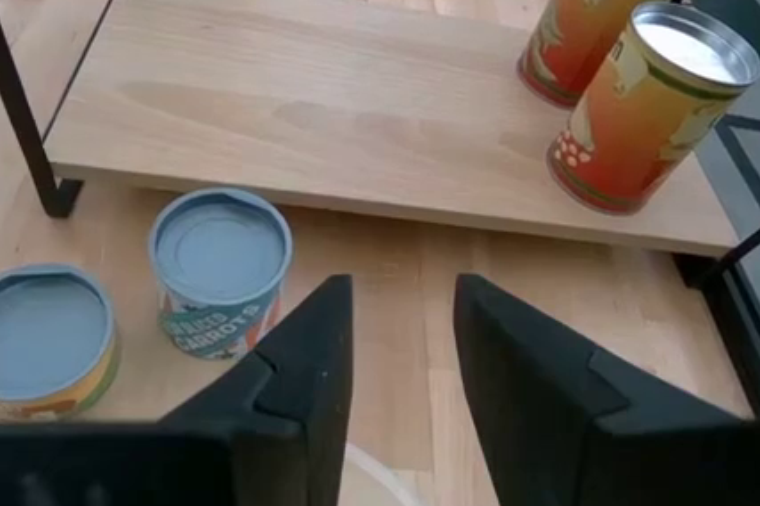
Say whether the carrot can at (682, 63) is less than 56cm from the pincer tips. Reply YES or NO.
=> YES
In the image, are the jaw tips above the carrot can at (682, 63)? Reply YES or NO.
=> NO
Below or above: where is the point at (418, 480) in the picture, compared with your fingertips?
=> below
